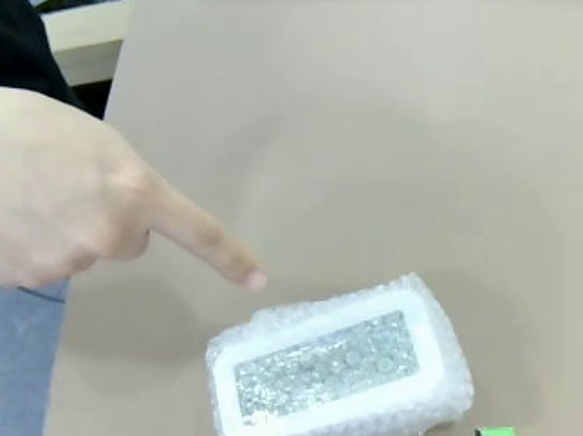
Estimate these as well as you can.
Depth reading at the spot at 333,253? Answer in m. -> Looks like 0.477 m.
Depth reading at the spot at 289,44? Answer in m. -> Looks like 0.582 m.
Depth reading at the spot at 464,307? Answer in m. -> Looks like 0.442 m.
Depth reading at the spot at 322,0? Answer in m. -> Looks like 0.605 m.
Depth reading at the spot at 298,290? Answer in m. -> Looks like 0.466 m.
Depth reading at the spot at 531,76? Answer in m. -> Looks like 0.530 m.
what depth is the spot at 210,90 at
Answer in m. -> The spot at 210,90 sits about 0.569 m away.
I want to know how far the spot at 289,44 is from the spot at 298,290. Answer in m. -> Straight line: 0.241 m.
